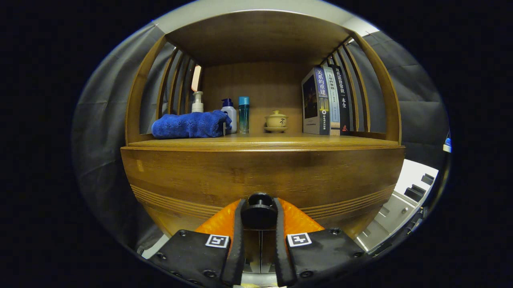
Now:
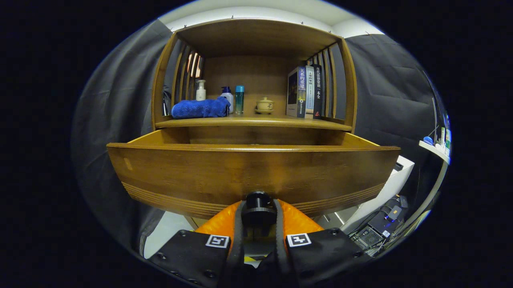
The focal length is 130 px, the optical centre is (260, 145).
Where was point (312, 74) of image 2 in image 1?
[332, 77]
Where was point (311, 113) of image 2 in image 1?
[337, 127]
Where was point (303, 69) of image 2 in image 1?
[320, 71]
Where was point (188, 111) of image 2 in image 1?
[169, 128]
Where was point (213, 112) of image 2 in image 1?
[201, 130]
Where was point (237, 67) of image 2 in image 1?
[241, 76]
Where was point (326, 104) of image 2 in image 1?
[355, 114]
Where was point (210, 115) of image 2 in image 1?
[197, 134]
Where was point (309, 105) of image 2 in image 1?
[334, 117]
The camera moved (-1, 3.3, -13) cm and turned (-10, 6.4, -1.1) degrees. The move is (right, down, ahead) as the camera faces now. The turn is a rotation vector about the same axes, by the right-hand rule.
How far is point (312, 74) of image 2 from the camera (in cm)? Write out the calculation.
Same point in image 1: (332, 77)
Lens distortion: too large to triangulate
Estimated depth ≈ 40.1 cm
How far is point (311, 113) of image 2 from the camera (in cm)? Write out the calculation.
Same point in image 1: (337, 127)
Lens distortion: too large to triangulate
Estimated depth ≈ 45.9 cm
